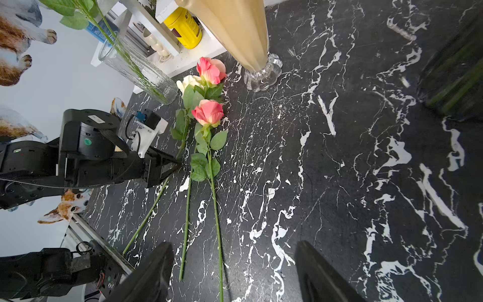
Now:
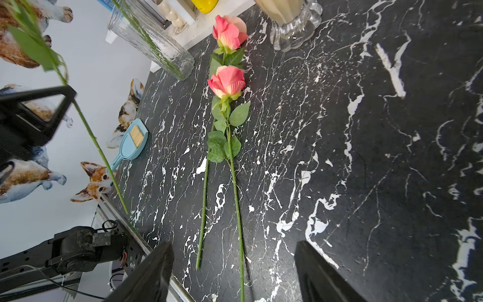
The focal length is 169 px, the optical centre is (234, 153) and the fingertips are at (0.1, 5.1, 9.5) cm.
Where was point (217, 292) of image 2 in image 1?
[199, 299]
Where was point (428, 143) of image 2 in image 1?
[349, 168]
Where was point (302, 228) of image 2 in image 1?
[269, 234]
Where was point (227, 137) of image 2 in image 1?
[208, 159]
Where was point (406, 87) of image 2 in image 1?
[336, 129]
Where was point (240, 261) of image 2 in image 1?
[219, 268]
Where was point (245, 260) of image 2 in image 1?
[224, 266]
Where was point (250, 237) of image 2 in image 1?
[227, 246]
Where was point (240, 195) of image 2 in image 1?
[220, 209]
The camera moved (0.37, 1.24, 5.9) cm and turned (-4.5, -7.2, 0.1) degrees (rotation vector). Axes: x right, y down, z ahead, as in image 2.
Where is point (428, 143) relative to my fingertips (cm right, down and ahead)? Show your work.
In image 1: (349, 168)
Lens distortion: small
Corrected for the turn = (349, 168) rotated by (4.5, 7.2, -0.1) degrees = (383, 155)
Shift in x = 383 - 428 = -45 px
Pixels from centre = 383 - 234 = 149 px
Depth = (focal length · move right - pixels from centre · move ahead) / shift = (169 · 0.37 - 149 · 5.9) / (-45) = (62.53 - 879.1) / (-45) = -816.57 / (-45) = 18.1 cm
Right of the camera = (x - centre x) · depth / focal length = (428 - 234) · 18.1 / 169 = 20.8 cm
Down from the camera = (y - centre y) · depth / focal length = (143 - 153) · 18.1 / 169 = -1.1 cm
Offset = (right, down, depth) - fingertips = (20.8, -1.1, 18.1) - (0.1, 5.1, 9.5) = (20.7, -6.2, 8.6) cm
Between the fingers? no
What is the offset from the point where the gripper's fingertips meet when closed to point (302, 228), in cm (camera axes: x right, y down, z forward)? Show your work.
In image 1: (269, 234)
Lens distortion: small
Corrected for the turn = (269, 234) rotated by (4.5, 7.2, -0.1) degrees = (290, 221)
Shift in x = 290 - 302 = -12 px
Pixels from centre = 290 - 234 = 56 px
Depth = (focal length · move right - pixels from centre · move ahead) / shift = (169 · 0.37 - 56 · 5.9) / (-12) = (62.53 - 330.4) / (-12) = -267.87 / (-12) = 22.3 cm
Right of the camera ≈ 9.0 cm
Down from the camera ≈ 9.2 cm
Offset = (right, down, depth) - fingertips = (9.0, 9.2, 22.3) - (0.1, 5.1, 9.5) = (8.9, 4.1, 12.8) cm
Between the fingers? no
